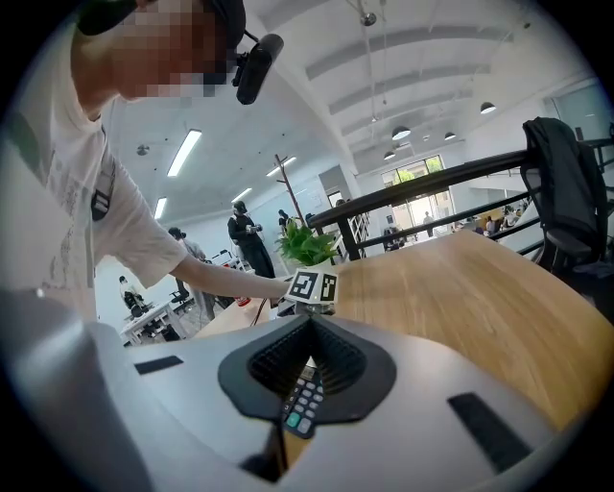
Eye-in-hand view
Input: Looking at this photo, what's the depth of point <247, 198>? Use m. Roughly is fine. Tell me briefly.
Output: Point <247, 198> sits about 6.8 m away.
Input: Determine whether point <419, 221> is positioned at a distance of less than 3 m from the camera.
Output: no
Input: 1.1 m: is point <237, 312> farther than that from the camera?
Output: no
